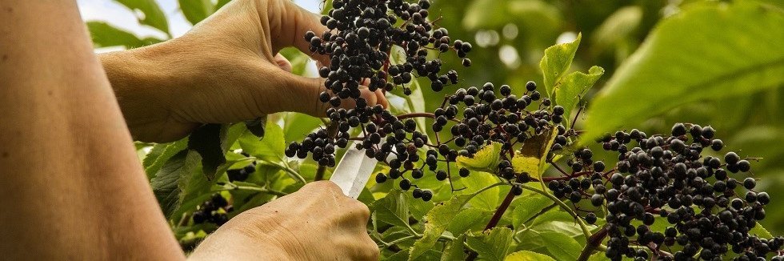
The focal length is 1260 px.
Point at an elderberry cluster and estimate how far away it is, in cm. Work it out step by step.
Location: (469, 133)
Edge pixels: (376, 174), (562, 107)
Size in the image = √((562 - 376)² + (174 - 107)²) = 198 px
Real size ≈ 11.3 cm
Depth = focal length × real size / size in the image = 1260 × 11.3 / 198 = 71.9 cm
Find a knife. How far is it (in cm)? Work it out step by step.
Location: (353, 172)
Edge pixels: (343, 193), (364, 150)
Size in the image = √((364 - 343)² + (193 - 150)²) = 48 px
Real size ≈ 3.0 cm
Depth = focal length × real size / size in the image = 1260 × 3.0 / 48 = 78.8 cm
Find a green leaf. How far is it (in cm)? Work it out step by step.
Location: (116, 36)
Edge pixels: (87, 29), (162, 41)
Size in the image = √((162 - 87)² + (41 - 29)²) = 76 px
Real size ≈ 6.0 cm
Depth = focal length × real size / size in the image = 1260 × 6.0 / 76 = 99.5 cm
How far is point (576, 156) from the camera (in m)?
0.707
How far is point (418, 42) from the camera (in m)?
0.759
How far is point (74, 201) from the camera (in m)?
0.575
